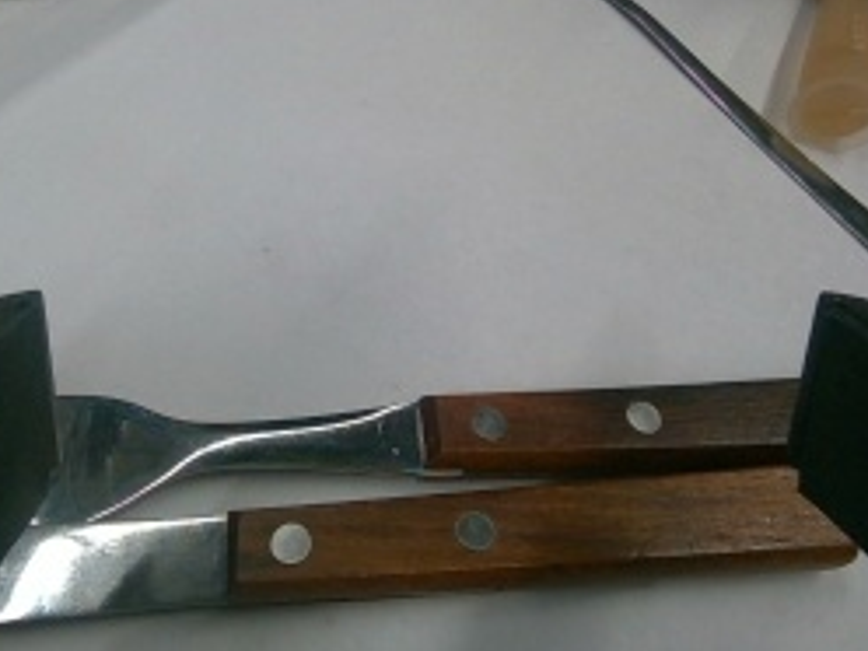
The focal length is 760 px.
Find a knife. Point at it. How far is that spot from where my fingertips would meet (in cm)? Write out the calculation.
Where the fingertips would meet: at (418, 316), depth ≈ 11.4 cm
Knife: at (551, 533), depth ≈ 11.4 cm
Forward = object depth − fingertip depth = 11.4 − 11.4 = 0.0 cm
Right of the fingertips ≈ 2.0 cm
Down from the fingertips ≈ 3.3 cm
Distance = √(forward² + right² + down²) = √(0.0² + 2.0² + 3.3²) = 3.9 cm
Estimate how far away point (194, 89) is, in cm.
18.5
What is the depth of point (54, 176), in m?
0.165
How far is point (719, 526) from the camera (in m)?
0.115
